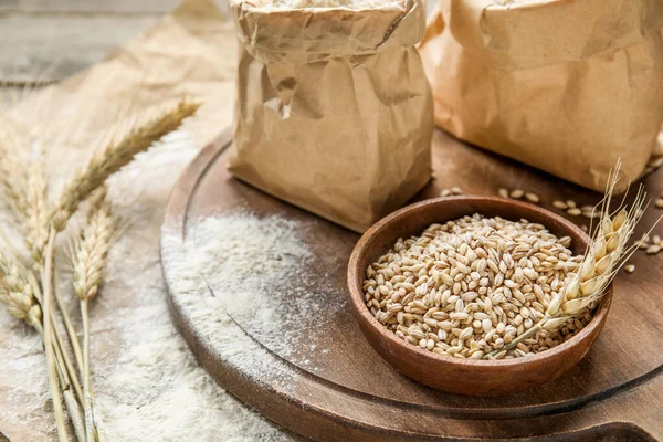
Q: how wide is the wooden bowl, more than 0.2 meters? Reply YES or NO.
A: NO
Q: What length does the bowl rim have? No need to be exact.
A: Around 0.12 meters
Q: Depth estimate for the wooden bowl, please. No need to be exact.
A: Around 0.49 meters
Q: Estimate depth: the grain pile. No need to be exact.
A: Around 0.53 meters
